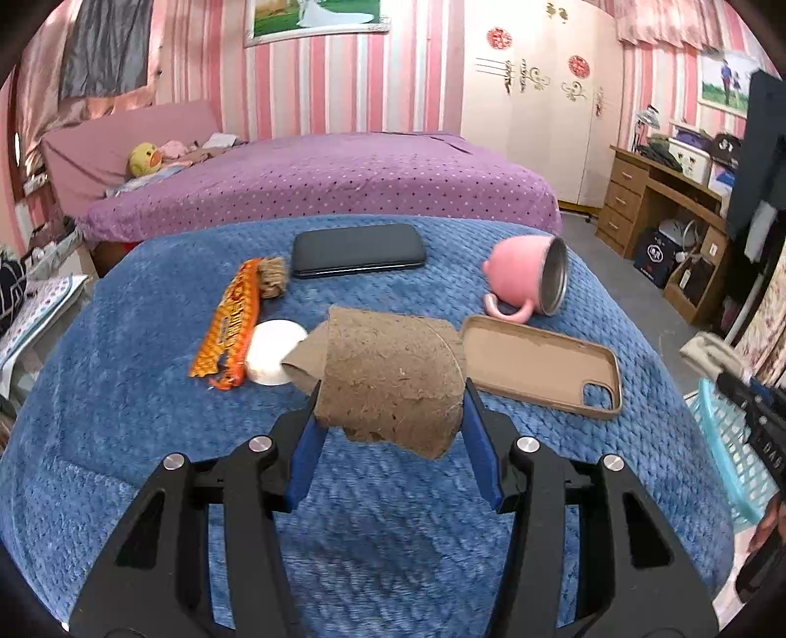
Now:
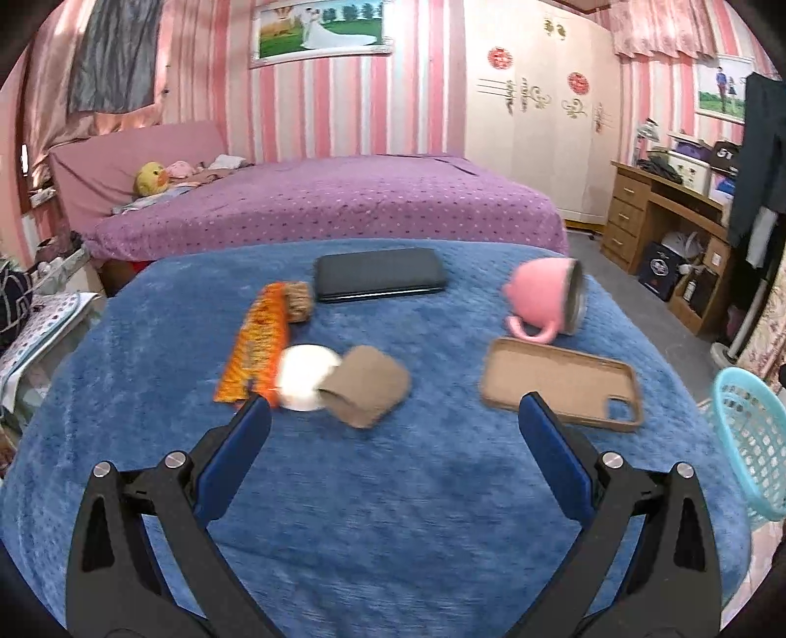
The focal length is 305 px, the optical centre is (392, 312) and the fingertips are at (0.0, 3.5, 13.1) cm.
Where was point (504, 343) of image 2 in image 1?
[477, 321]
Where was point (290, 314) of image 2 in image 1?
[263, 290]
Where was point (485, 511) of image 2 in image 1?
[445, 493]
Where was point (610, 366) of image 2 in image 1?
[590, 349]
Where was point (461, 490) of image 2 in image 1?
[420, 470]
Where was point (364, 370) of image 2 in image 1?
[329, 345]
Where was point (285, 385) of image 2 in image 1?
[252, 360]
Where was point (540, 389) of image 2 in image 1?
[511, 370]
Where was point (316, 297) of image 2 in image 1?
[292, 273]
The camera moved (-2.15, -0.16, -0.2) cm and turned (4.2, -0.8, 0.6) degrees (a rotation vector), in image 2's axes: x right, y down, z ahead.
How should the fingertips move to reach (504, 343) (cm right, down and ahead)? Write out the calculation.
In image 1: (477, 321)
Lens distortion: too large to triangulate
Depth by eye ~ 26.5 cm
Right of the camera ~ 10.3 cm
Down from the camera ~ 2.9 cm
From the fingertips = (right, down, depth) - fingertips = (10.3, 2.9, 26.5) - (0.0, 3.5, 13.1) = (10.3, -0.6, 13.4) cm
Would the fingertips close on that exact spot? no
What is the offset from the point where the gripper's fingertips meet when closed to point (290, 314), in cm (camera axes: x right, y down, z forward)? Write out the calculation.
In image 1: (263, 290)
Lens distortion: too large to triangulate
Depth by eye ~ 27.4 cm
Right of the camera ~ -9.6 cm
Down from the camera ~ 0.2 cm
From the fingertips = (right, down, depth) - fingertips = (-9.6, 0.2, 27.4) - (0.0, 3.5, 13.1) = (-9.6, -3.3, 14.3) cm
Would the fingertips close on that exact spot? no
